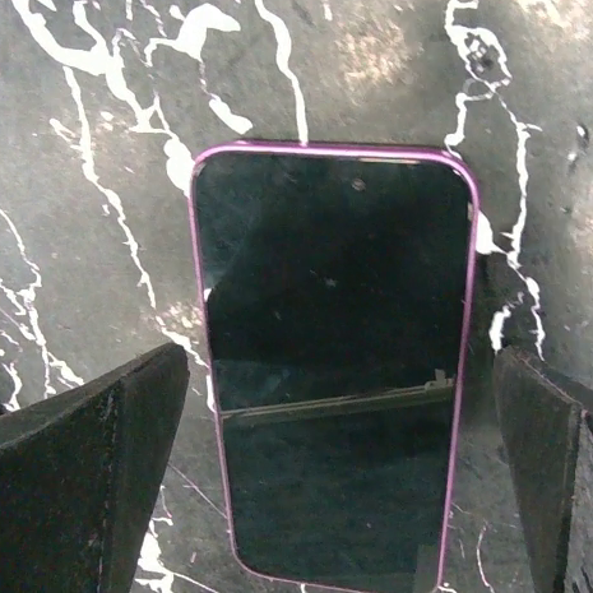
In the gripper's forward direction, the gap from the tips to the phone @ (333, 226) measures 1.8 cm.
